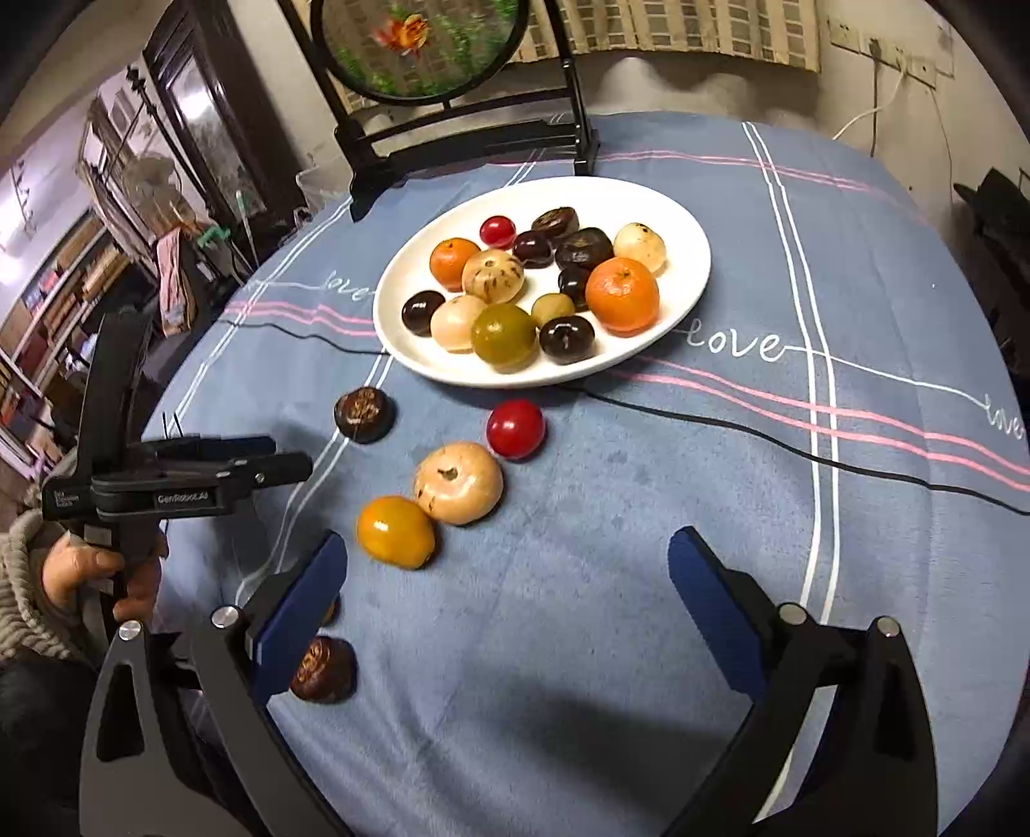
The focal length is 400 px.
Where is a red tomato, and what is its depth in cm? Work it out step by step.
Location: (515, 429)
Edges: (516, 399), (516, 461)
Size in the image = 461 − 399 = 62 px
True size ≈ 3.3 cm
Distance from the camera = focal length × true size / size in the image = 400 × 3.3 / 62 = 21.3 cm
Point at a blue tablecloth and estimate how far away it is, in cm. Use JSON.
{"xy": [643, 548], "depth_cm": 17.3}
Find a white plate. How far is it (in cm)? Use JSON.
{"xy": [682, 219], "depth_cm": 25.7}
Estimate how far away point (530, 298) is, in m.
0.284
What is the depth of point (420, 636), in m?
0.176
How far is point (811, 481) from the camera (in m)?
0.157
